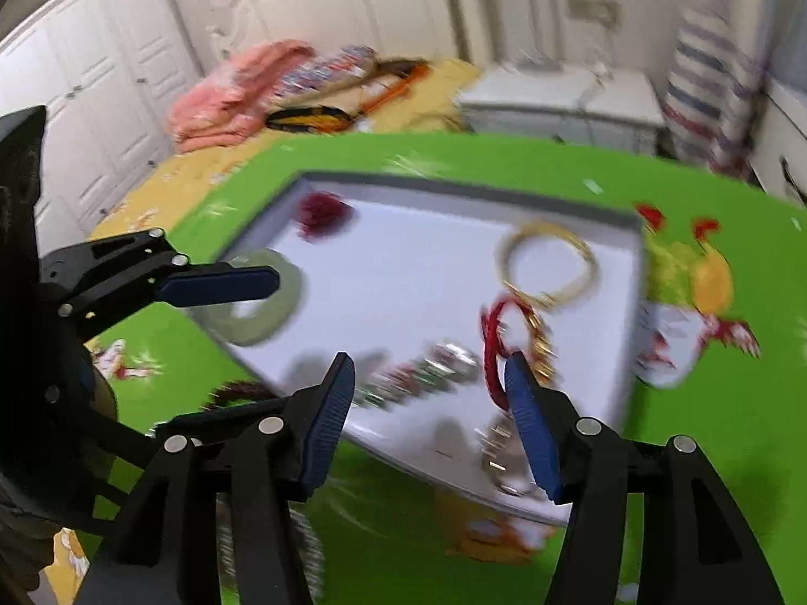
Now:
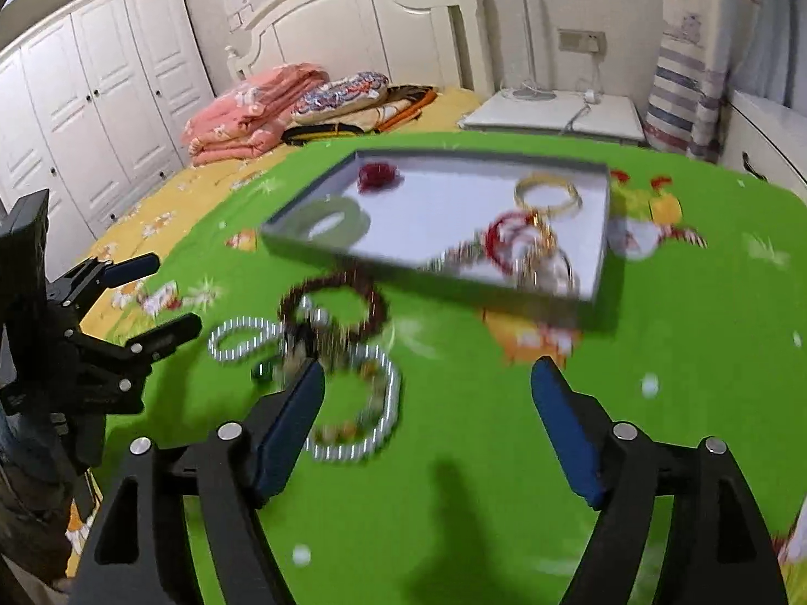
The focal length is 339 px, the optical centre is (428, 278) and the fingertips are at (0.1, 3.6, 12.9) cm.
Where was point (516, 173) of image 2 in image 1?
[508, 217]
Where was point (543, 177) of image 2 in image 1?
[545, 225]
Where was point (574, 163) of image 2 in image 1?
[587, 209]
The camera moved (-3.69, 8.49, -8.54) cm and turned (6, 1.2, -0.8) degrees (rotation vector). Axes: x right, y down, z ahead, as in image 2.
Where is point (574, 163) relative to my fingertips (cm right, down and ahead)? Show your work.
Same point in image 1: (587, 209)
Lens distortion: too large to triangulate
Depth by eye ≈ 27.5 cm
Right of the camera ≈ 13.3 cm
Down from the camera ≈ -10.5 cm
From the fingertips = (right, down, depth) − fingertips = (13.3, -10.5, 27.5) − (0.1, 3.6, 12.9) = (13.2, -14.1, 14.6) cm
Between the fingers? no
